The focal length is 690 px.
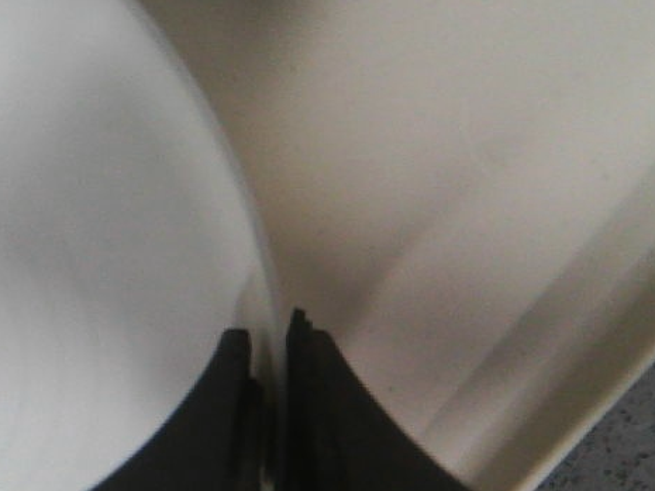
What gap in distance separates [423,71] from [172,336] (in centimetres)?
7.1

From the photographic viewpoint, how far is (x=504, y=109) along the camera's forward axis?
0.433 feet

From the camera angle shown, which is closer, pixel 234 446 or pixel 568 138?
pixel 234 446

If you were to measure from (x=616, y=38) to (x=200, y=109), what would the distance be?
3.06 inches

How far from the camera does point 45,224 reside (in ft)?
0.445

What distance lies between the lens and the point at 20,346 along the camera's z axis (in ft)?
0.458

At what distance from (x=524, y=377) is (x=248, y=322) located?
0.057 meters

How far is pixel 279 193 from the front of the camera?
0.134 meters

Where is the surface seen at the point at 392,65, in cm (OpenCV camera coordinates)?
(1.2, -3.3, 12.9)

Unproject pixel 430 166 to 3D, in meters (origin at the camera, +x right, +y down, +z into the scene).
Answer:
(0.020, -0.015, 0.134)

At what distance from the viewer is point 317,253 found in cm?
13.7

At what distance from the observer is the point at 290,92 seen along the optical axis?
12.9 cm

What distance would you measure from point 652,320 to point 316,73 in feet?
0.271

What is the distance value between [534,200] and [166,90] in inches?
2.90

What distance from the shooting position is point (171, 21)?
126 millimetres

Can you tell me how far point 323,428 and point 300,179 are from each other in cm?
5.9

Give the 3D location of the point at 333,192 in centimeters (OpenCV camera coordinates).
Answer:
(0.1, -1.0, 13.4)

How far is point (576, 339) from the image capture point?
0.470 ft

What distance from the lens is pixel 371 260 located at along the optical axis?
0.453 feet

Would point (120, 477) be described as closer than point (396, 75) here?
Yes
